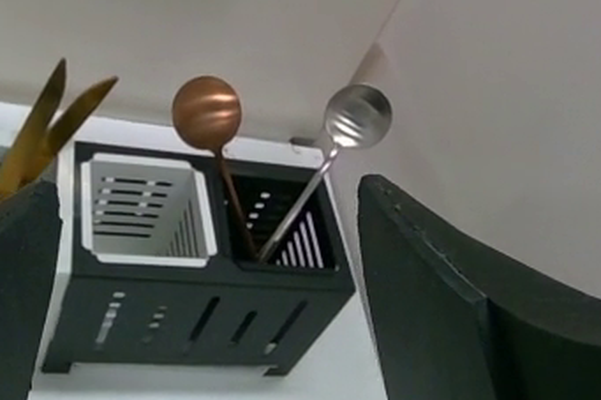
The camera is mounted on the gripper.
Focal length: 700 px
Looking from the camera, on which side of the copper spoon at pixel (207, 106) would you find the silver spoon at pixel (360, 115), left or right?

right

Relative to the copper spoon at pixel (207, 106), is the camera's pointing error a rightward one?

yes

